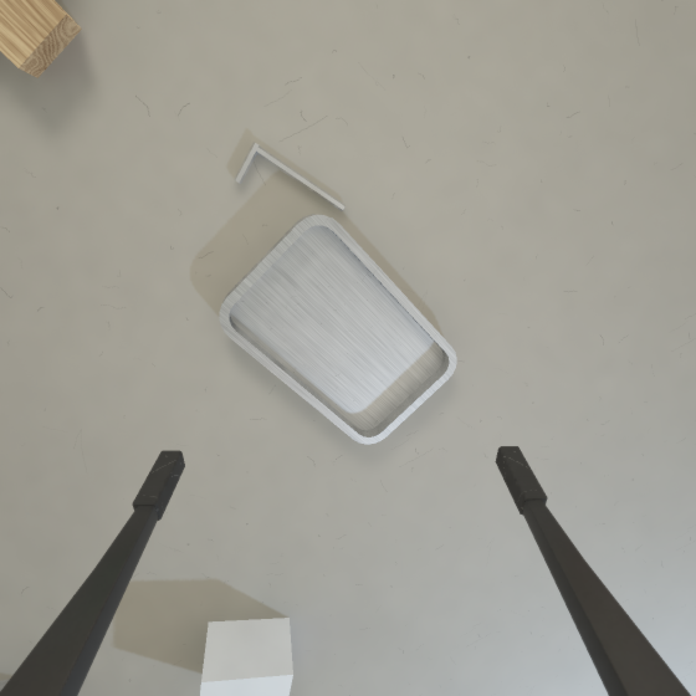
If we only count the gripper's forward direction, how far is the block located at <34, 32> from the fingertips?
approx. 88 millimeters
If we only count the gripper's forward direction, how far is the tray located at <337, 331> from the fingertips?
approx. 104 millimeters
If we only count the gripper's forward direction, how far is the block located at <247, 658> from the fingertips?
approx. 41 millimeters
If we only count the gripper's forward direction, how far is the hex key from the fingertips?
approx. 110 millimeters
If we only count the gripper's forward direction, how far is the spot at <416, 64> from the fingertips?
approx. 131 millimeters
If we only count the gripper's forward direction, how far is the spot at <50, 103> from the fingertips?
approx. 100 millimeters
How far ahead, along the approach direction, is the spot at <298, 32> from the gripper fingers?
approx. 122 millimeters
